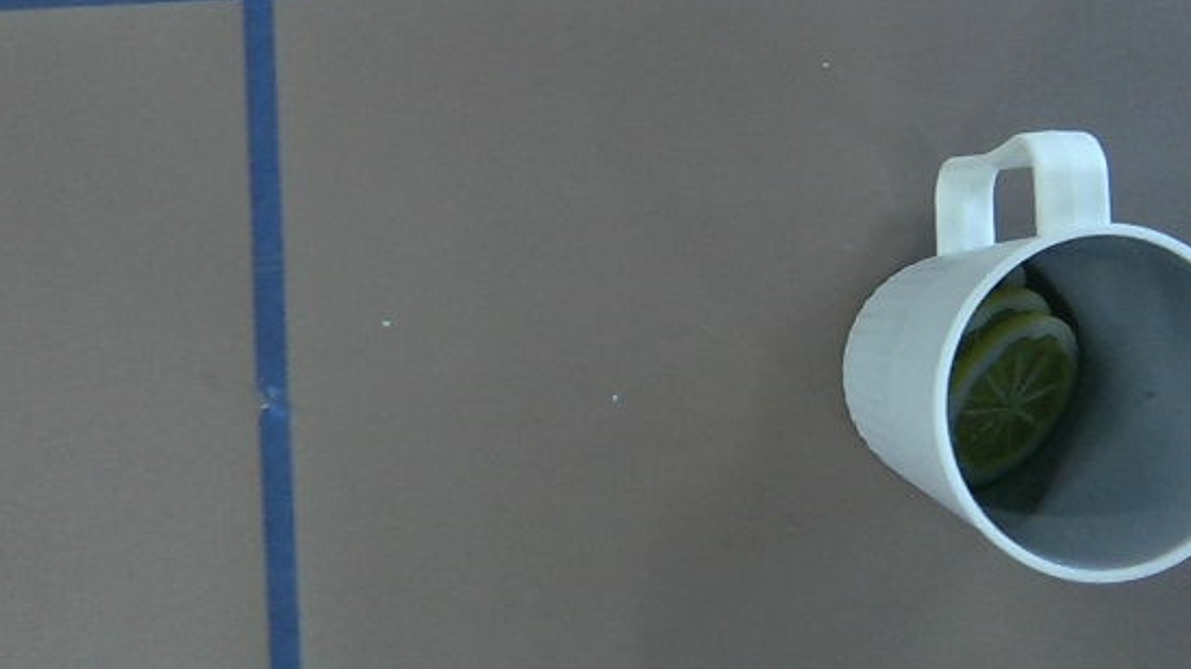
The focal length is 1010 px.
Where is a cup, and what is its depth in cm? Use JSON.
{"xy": [1150, 459], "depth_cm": 27.7}
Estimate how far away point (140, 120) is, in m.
0.324
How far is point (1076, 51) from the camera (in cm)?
33.8
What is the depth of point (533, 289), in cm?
32.8
